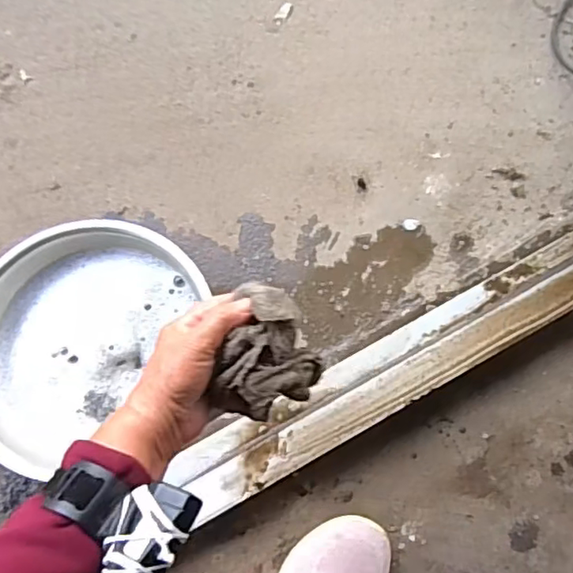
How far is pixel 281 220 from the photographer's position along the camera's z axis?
2.686ft

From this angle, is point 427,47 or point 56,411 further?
point 427,47

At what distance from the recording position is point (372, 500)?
0.635m

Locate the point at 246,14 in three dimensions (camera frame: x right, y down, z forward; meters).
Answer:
(-0.053, -0.414, 0.927)

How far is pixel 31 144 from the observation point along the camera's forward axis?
899mm

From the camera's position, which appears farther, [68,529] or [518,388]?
[518,388]

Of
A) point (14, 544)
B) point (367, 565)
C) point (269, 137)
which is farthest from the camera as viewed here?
point (269, 137)

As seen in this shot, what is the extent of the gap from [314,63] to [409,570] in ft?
2.337

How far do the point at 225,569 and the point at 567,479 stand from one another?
0.399 meters

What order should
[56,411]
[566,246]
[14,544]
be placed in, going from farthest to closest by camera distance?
[56,411]
[566,246]
[14,544]

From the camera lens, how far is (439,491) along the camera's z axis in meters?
0.624

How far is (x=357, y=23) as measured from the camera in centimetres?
90.7

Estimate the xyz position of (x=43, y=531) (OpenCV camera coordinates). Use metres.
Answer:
(-0.142, 0.148, 0.360)

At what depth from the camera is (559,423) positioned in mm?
626

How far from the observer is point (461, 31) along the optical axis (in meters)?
0.898

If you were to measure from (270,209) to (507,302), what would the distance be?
1.176 ft

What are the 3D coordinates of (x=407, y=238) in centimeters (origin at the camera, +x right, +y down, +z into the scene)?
(17.3, -6.5, 79.4)

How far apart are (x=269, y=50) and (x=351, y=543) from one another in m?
0.706

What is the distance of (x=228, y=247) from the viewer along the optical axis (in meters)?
0.816

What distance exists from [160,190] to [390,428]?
1.517 feet

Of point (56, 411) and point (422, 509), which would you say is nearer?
point (422, 509)

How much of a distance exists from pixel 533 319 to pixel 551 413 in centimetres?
11.8

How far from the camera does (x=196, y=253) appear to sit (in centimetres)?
81.8
